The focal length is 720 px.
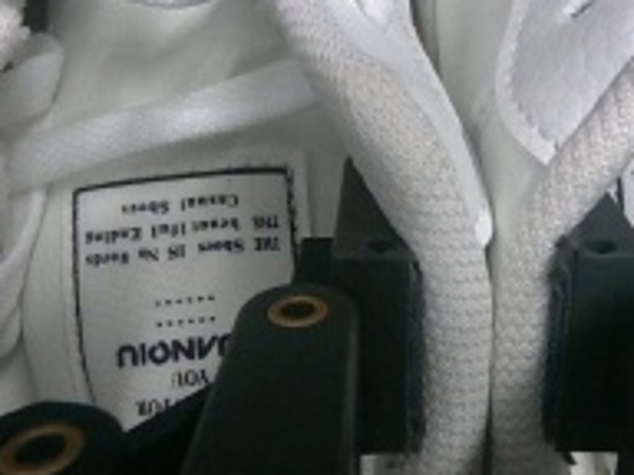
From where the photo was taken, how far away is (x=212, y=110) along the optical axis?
14.4 cm

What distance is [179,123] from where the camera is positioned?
0.144 m

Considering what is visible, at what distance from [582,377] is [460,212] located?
0.076 feet

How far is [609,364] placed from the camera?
0.079m

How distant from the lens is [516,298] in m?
0.084

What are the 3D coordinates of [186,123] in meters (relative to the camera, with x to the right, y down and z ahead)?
(-0.025, -0.023, 0.144)

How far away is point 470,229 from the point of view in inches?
3.29

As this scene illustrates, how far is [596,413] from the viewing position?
8.0 cm

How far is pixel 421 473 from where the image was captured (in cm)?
8.5

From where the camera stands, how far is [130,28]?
0.156 metres

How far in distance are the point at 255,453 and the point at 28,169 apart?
0.332ft

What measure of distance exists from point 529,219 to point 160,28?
10.3 centimetres

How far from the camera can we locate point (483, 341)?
84 mm

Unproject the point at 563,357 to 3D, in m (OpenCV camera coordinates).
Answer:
(0.028, 0.014, 0.080)

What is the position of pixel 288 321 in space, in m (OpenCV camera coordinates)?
(-0.003, 0.008, 0.074)
